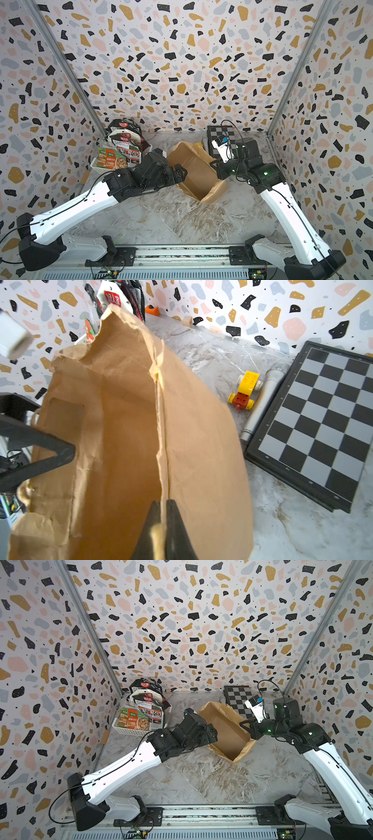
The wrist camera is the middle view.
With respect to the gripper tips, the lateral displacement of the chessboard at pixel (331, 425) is 35.0 centimeters right.
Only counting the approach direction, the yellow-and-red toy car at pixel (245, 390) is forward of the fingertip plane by 31.7 centimeters.
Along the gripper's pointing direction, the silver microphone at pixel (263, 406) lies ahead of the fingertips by 30.0 centimeters.
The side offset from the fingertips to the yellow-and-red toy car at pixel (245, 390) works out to 19.9 centimeters right.
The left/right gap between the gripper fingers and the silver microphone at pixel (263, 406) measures 24.4 centimeters right.
